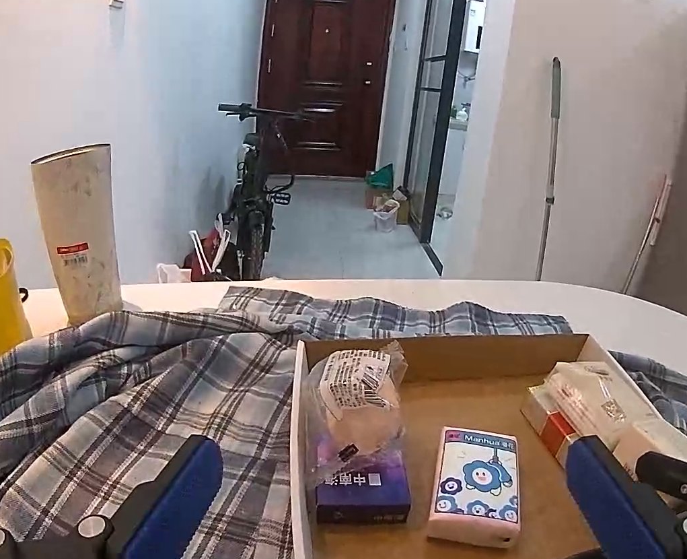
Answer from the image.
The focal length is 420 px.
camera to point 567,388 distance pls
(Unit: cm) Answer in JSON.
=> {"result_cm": 24.0}
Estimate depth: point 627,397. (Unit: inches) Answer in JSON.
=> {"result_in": 8.5}
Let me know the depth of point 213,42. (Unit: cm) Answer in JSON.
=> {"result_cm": 201.4}
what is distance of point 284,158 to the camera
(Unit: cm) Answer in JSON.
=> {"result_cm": 399.5}
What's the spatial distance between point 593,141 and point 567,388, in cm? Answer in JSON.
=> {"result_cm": 154.0}
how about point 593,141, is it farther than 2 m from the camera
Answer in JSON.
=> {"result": false}
